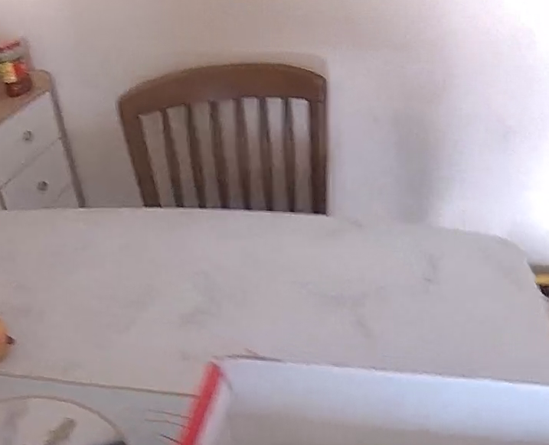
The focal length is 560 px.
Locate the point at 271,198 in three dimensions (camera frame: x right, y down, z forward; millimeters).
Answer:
(-7, -57, 1345)

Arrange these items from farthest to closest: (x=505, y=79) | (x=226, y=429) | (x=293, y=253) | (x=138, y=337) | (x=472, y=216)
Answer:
1. (x=472, y=216)
2. (x=505, y=79)
3. (x=293, y=253)
4. (x=138, y=337)
5. (x=226, y=429)

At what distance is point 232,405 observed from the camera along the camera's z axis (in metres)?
0.331

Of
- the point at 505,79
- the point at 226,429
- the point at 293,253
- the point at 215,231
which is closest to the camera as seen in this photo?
the point at 226,429

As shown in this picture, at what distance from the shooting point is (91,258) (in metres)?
0.637

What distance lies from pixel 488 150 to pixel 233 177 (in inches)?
23.14

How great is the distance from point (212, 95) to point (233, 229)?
2.093 feet

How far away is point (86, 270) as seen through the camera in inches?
24.29

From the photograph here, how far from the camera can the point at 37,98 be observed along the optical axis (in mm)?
1287

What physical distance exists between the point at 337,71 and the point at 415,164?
10.96 inches

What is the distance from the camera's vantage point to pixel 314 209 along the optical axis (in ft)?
4.326

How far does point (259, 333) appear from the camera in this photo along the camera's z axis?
0.502 metres

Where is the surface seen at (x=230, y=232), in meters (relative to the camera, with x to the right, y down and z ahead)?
(-0.050, 0.011, 0.655)

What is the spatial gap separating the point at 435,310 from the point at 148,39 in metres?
1.007

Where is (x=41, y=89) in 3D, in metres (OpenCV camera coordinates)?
(-0.567, -0.350, 1.313)

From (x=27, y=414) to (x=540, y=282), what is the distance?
3.959ft

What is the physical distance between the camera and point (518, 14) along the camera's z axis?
1.063 metres

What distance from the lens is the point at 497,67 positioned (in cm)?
113.3

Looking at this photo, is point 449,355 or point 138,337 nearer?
point 449,355

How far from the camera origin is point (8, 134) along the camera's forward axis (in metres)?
1.194

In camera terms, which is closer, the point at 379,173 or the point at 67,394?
the point at 67,394

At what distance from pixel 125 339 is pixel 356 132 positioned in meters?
0.900
